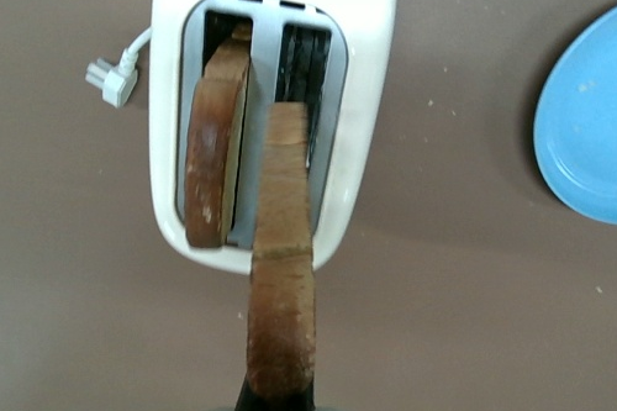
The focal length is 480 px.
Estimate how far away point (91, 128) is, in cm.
44.7
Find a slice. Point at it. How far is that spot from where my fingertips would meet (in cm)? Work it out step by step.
Where the fingertips would meet: pixel (280, 387), depth ≈ 16.4 cm
Slice: pixel (281, 263), depth ≈ 13.2 cm
Ahead = object depth − fingertip depth = 13.2 − 16.4 = -3.2 cm
Right of the fingertips ≈ 0.3 cm
Down from the fingertips ≈ -4.7 cm
Distance = √(ahead² + right² + down²) = √((-3.2)² + 0.3² + (-4.7)²) = 5.7 cm
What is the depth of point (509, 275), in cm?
48.6
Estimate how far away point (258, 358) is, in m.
0.13
